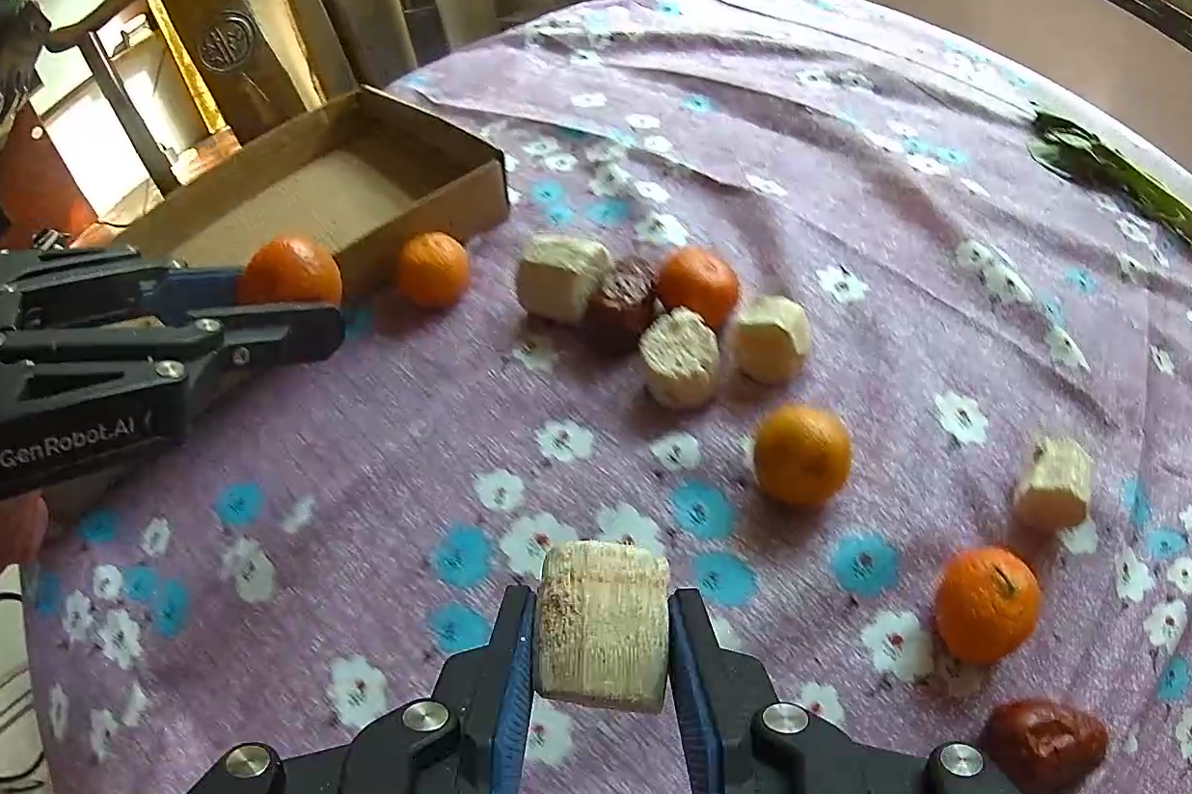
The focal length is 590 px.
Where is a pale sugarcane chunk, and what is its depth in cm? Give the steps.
Pixel: (602, 613)
Endpoints: (536, 622), (667, 630)
Apparent size = √((667 - 536)² + (630 - 622)²) = 131 px
True size ≈ 2.4 cm
Distance = focal length · true size / apparent size = 590 · 2.4 / 131 = 10.8 cm
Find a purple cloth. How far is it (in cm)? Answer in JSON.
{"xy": [285, 578], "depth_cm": 19.6}
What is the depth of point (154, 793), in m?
0.152
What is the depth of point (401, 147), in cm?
35.6
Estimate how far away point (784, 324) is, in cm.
20.2
